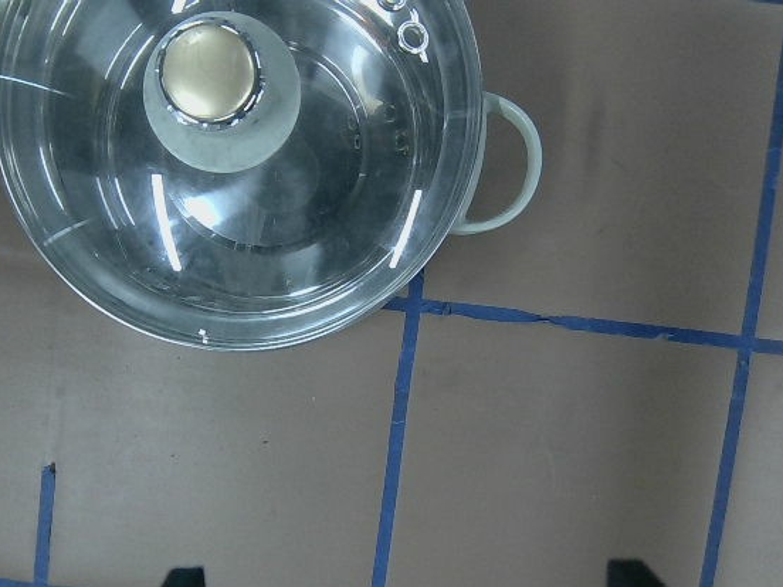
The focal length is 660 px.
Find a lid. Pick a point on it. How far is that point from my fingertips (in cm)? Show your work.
Where the fingertips would meet: at (401, 577), depth ≈ 16.0 cm
Lid: at (187, 194), depth ≈ 41.2 cm
Ahead = object depth - fingertip depth = 41.2 - 16.0 = 25.2 cm
Right of the fingertips ≈ -11.5 cm
Down from the fingertips ≈ -14.8 cm
Total distance = sqrt(ahead^2 + right^2 + down^2) = sqrt(25.2^2 + (-11.5)^2 + (-14.8)^2) = 31.4 cm
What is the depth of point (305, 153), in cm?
42.5
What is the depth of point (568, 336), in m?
0.467
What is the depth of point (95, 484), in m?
0.477
